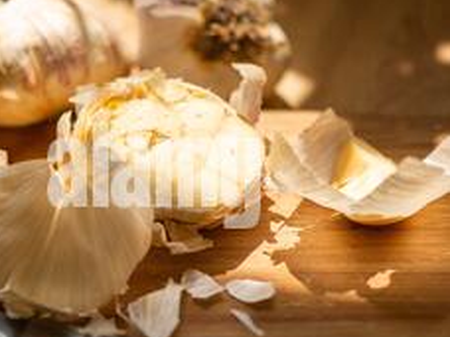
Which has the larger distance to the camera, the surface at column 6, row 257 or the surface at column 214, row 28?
The surface at column 214, row 28 is the more distant one.
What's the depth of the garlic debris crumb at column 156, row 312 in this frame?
Its depth is about 515 millimetres.
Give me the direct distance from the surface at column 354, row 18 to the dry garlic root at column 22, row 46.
Best guess: 133 millimetres.
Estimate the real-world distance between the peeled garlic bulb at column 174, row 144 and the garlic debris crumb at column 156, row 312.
The distance is about 50 millimetres.
